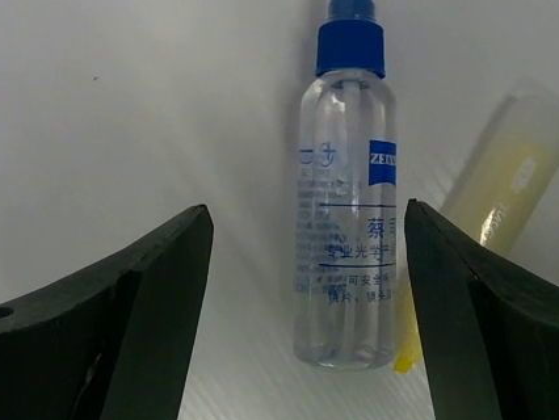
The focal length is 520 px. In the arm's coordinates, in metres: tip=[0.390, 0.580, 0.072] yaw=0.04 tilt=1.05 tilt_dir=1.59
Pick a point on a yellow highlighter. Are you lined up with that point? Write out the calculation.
Yellow highlighter: at (504, 179)
Where the gripper would land, going straight down: (307, 215)
Gap right in the image ≈ 0.067 m
Gap up in the image ≈ 0.012 m
Image right, in the arm's axes = (cos(yaw), sin(yaw)) = (cos(0.04), sin(0.04)) = (0.999, 0.040)
Image up, in the arm's axes = (-sin(yaw), cos(yaw)) = (-0.040, 0.999)
Move = gap right × image right + gap up × image up = 0.067 × (0.999, 0.040) + 0.012 × (-0.040, 0.999) = (0.066, 0.015) m
Goal = tip + move = (0.390, 0.580) + (0.066, 0.015) = (0.456, 0.595) m
Distance to move = √(0.066² + 0.015²) = 0.068 m
Lined up (within 0.02 m)? 0.068 ≥ 0.02, so no
